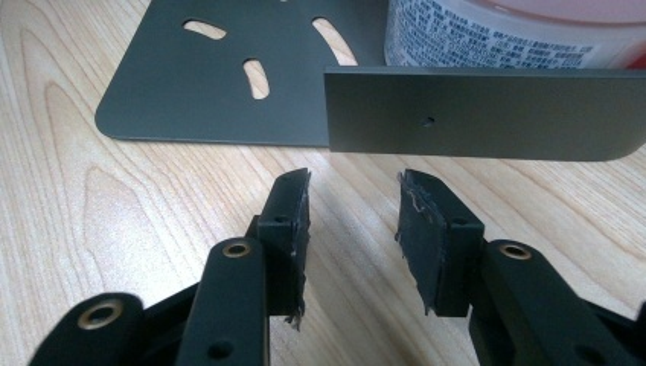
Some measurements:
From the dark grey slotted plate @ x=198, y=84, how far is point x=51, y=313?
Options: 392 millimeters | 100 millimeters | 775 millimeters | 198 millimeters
100 millimeters

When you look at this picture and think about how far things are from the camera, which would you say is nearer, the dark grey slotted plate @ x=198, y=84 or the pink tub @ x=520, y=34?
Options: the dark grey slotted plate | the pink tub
the pink tub

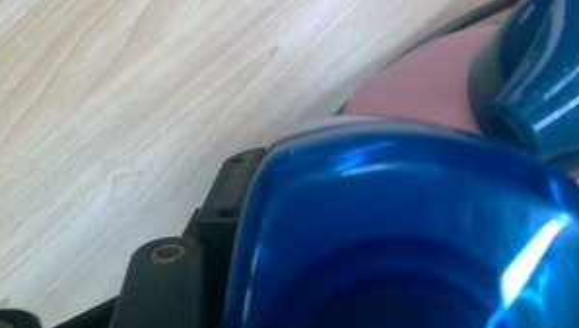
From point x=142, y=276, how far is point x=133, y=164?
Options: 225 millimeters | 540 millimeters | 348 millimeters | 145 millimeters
145 millimeters

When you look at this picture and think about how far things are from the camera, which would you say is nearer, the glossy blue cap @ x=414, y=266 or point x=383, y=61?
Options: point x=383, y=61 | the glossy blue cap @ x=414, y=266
the glossy blue cap @ x=414, y=266

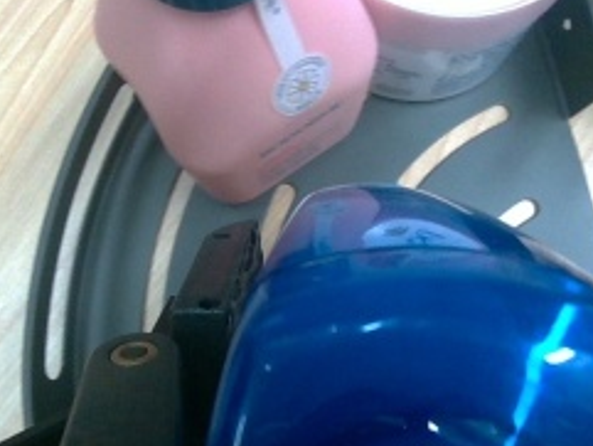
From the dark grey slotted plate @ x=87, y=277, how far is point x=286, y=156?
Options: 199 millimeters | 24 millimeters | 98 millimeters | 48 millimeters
98 millimeters

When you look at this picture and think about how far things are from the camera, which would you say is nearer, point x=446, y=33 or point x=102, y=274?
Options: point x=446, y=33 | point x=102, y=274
point x=446, y=33

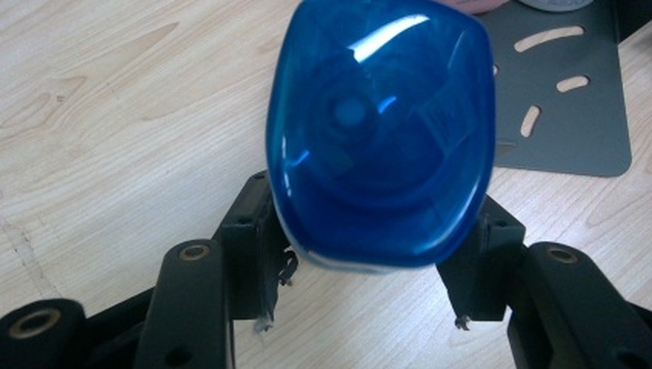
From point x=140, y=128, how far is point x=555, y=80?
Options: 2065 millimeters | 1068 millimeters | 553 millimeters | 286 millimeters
286 millimeters

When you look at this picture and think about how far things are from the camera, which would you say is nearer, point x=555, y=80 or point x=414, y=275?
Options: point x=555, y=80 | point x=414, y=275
point x=414, y=275

